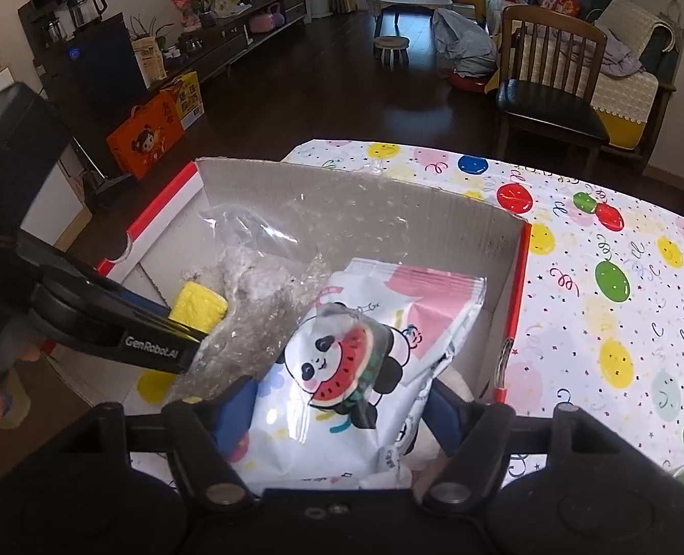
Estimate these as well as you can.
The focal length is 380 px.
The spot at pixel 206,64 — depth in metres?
About 2.25 m
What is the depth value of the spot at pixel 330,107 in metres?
About 2.08 m
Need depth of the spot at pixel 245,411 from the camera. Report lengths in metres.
About 0.12 m
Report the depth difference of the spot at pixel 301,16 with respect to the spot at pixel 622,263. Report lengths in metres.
About 3.00 m
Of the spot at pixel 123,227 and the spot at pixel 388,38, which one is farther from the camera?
The spot at pixel 388,38
